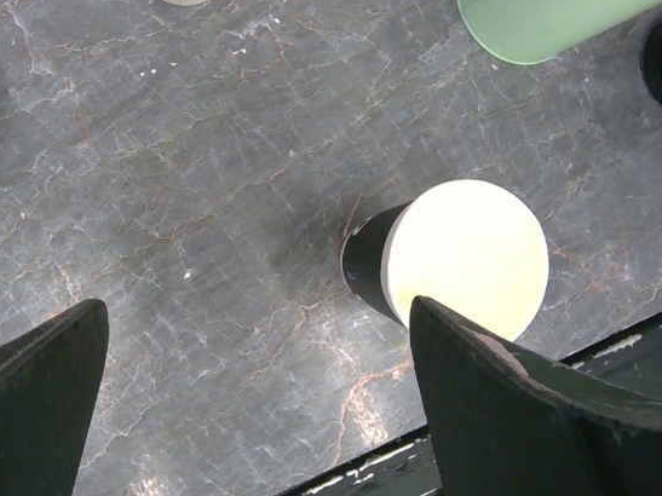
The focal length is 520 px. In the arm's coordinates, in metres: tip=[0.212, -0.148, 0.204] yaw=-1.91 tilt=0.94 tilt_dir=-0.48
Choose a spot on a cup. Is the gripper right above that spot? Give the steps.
Cup: pixel (453, 249)
Spot straight below the gripper: (204, 287)
Error right in the image ≈ 0.114 m
Error up in the image ≈ 0.020 m
Image right, in the arm's axes = (cos(yaw), sin(yaw)) = (cos(-1.91), sin(-1.91)) = (-0.333, -0.943)
Image up, in the arm's axes = (-sin(yaw), cos(yaw)) = (0.943, -0.333)
Move = error right · image right + error up · image up = 0.114 · (-0.333, -0.943) + 0.020 · (0.943, -0.333) = (-0.019, -0.114) m
New position = tip + move = (0.212, -0.148) + (-0.019, -0.114) = (0.193, -0.262) m
Distance to move = √((-0.019)² + (-0.114)²) = 0.116 m
Lined up (within 0.02 m)? 0.116 ≥ 0.02, so no
